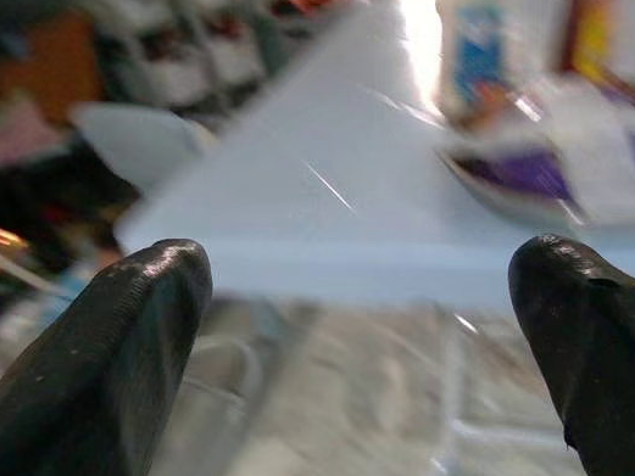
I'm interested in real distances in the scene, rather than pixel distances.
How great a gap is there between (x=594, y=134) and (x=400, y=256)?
5.06 inches

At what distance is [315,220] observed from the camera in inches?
13.06

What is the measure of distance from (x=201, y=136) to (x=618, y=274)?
34.30 inches

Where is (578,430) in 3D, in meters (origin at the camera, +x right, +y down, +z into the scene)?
(0.041, 0.030, 0.076)

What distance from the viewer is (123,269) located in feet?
0.260

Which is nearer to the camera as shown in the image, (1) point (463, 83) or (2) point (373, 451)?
(1) point (463, 83)

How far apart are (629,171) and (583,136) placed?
0.111 ft

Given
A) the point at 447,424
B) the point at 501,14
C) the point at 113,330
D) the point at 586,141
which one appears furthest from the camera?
the point at 447,424

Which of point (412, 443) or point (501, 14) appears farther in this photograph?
point (412, 443)

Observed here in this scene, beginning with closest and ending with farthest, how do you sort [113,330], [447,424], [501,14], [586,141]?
[113,330], [586,141], [501,14], [447,424]

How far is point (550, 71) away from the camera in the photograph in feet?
1.344

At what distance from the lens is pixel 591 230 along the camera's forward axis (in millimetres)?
256

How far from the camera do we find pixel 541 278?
3.49 inches

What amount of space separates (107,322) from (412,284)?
255 millimetres

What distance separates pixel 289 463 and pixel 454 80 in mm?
826

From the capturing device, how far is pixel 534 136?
292mm

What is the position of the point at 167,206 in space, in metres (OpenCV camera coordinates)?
(-0.119, -0.025, 0.397)

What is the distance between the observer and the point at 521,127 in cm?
30.3

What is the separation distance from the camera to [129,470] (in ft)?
0.224

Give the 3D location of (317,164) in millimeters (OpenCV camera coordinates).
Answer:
(0, -59, 403)

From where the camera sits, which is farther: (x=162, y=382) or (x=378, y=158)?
(x=378, y=158)

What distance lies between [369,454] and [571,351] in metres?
0.961

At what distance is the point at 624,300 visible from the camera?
6.9 centimetres
